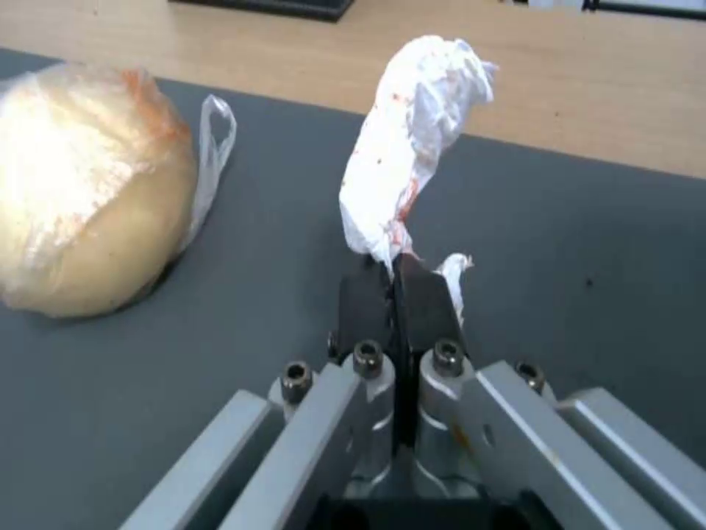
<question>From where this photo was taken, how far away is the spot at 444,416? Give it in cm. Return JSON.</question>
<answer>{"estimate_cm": 8.8}</answer>
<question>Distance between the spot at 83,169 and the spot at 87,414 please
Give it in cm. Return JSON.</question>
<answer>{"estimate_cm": 5.7}</answer>
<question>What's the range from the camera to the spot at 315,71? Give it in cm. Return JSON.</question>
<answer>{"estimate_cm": 26.6}</answer>
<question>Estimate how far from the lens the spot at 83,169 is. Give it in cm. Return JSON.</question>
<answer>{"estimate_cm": 11.0}</answer>
